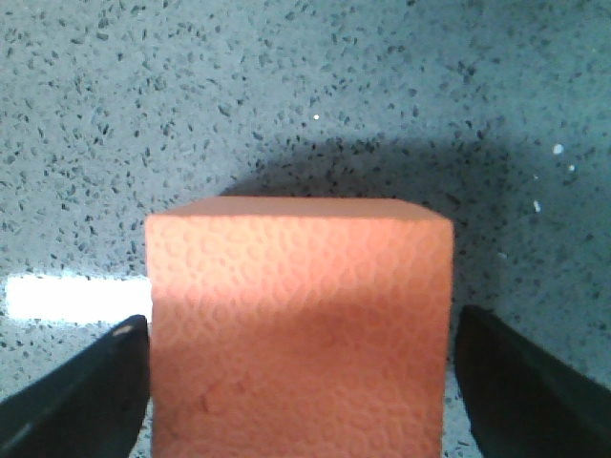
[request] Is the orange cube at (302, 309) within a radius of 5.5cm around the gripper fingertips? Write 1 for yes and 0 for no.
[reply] 1
